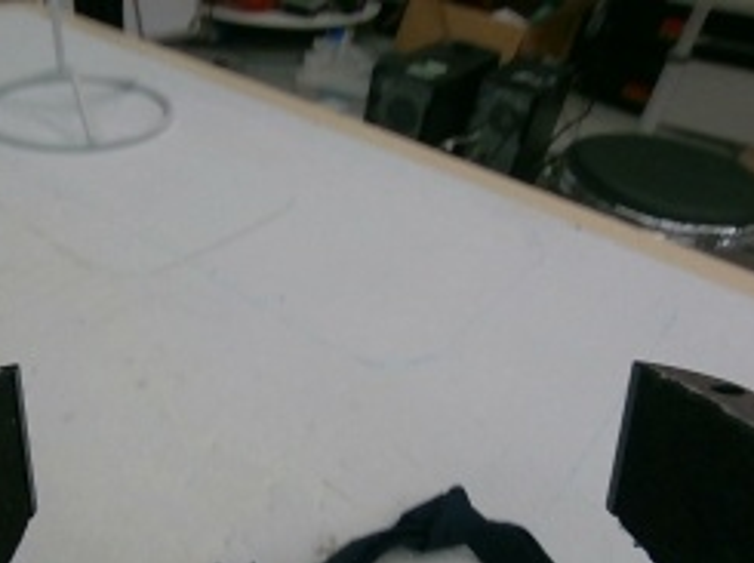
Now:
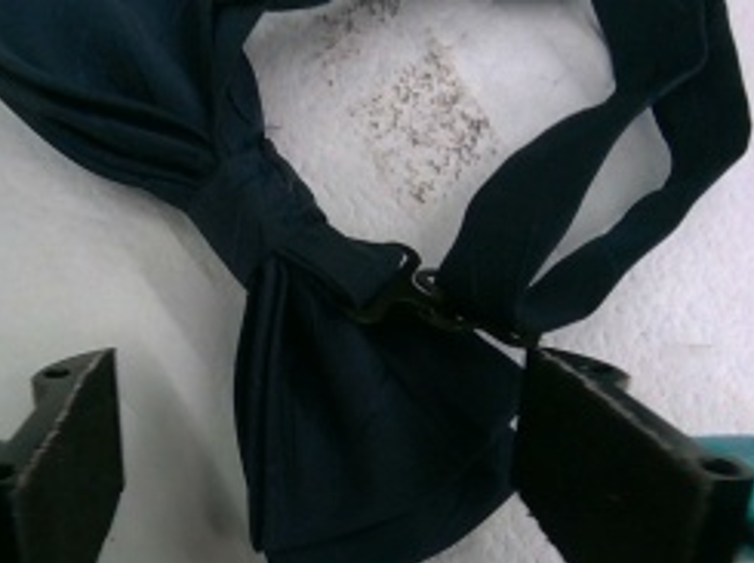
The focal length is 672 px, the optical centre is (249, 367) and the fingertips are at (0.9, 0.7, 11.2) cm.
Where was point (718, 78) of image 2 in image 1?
out of view
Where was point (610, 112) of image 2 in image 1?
out of view
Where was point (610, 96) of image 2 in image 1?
out of view
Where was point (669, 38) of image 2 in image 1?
[519, 560]
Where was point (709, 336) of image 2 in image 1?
out of view
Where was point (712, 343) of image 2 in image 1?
out of view
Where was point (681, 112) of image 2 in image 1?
out of view
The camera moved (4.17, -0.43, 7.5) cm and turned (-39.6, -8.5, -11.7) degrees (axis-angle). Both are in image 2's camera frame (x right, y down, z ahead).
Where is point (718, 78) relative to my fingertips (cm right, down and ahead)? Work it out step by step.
In image 1: out of view, so can't triangulate
Depth ≈ 10.7 cm
Right of the camera ≈ 7.6 cm
Down from the camera ≈ -4.7 cm
Offset = (right, down, depth) - fingertips = (7.6, -4.7, 10.7) - (0.9, 0.7, 11.2) = (6.7, -5.4, -0.5) cm
Is that point where the fingertips would close? no
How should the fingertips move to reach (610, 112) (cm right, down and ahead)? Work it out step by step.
In image 1: out of view, so can't triangulate
Depth ≈ 10.6 cm
Right of the camera = (x - centre x) · depth / focal length = (610 - 249) · 10.6 / 672 = 5.7 cm
Down from the camera = (y - centre y) · depth / focal length = (112 - 367) · 10.6 / 672 = -4.0 cm
Offset = (right, down, depth) - fingertips = (5.7, -4.0, 10.6) - (0.9, 0.7, 11.2) = (4.8, -4.7, -0.6) cm
Is that point where the fingertips would close? no
